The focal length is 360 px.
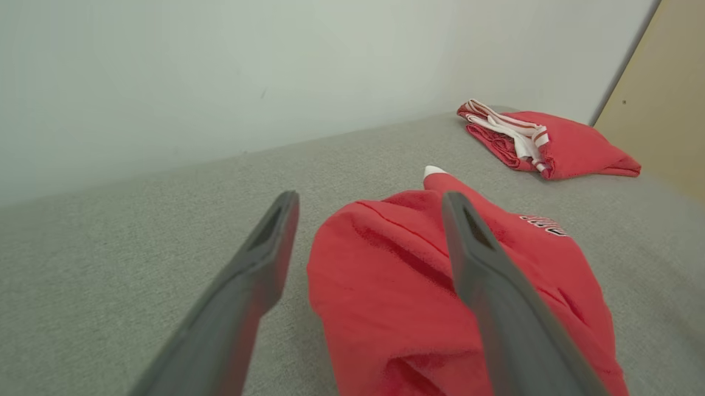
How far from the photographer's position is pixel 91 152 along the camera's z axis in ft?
1.33

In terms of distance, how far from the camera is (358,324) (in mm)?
158

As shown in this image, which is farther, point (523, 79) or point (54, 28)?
point (523, 79)

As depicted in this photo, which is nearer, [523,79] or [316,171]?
[316,171]

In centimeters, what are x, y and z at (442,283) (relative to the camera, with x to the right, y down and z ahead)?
(4.1, 3.9, 16.7)

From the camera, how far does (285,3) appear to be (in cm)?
42.7

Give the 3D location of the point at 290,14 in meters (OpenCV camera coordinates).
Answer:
(-0.078, -0.232, 0.439)

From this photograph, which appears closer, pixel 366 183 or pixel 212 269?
pixel 212 269

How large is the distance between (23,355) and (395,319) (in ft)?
0.60

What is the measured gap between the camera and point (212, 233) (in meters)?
0.26

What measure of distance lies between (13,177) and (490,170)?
50.3cm

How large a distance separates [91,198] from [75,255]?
0.07 metres

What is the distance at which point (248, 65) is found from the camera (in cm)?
44.8

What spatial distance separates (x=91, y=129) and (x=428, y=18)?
0.49 metres

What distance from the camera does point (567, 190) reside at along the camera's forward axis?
0.38 metres

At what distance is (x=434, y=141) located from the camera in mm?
433

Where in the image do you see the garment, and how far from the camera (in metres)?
[395,292], 0.166 metres

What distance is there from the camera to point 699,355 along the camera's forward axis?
0.786 ft
